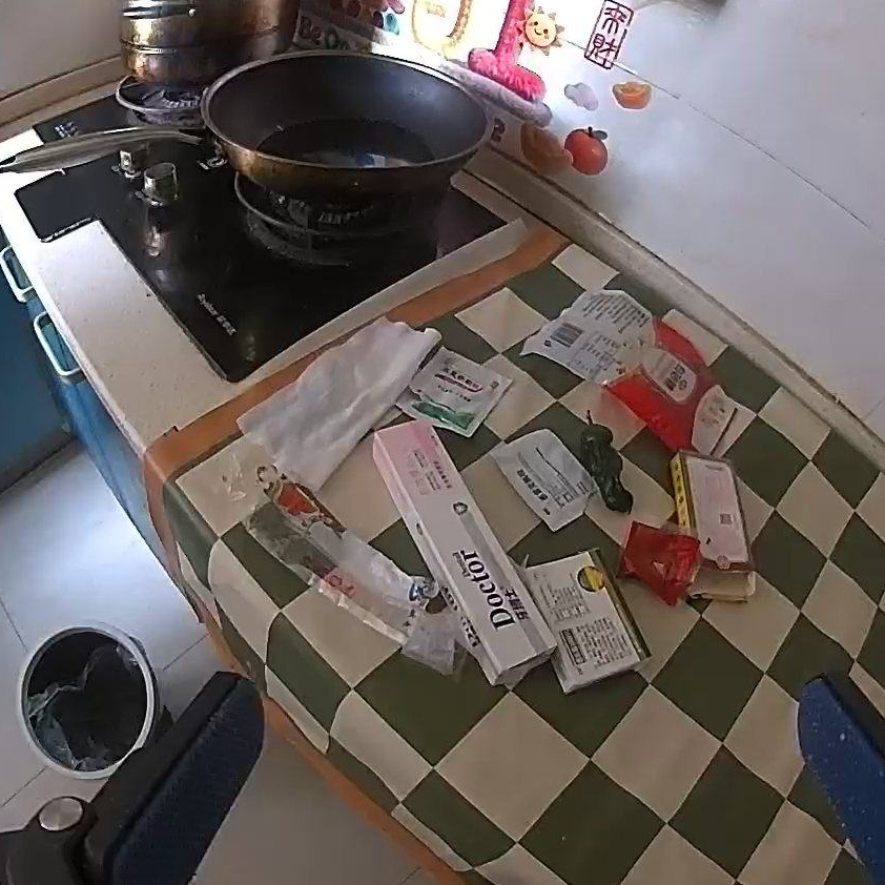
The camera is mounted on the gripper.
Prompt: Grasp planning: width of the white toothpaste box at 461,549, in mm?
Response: 53 mm, roughly.

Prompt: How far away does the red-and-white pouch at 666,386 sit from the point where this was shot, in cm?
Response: 64.2 cm from the camera.

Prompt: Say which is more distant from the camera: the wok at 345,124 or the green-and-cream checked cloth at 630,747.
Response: That would be the wok.

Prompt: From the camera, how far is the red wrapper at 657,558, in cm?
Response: Maybe 52.3 cm.

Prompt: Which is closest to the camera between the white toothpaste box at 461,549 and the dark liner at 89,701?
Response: I'd say the white toothpaste box.

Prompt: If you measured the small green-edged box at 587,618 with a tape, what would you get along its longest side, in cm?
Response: I'd put the small green-edged box at 587,618 at 9.7 cm.

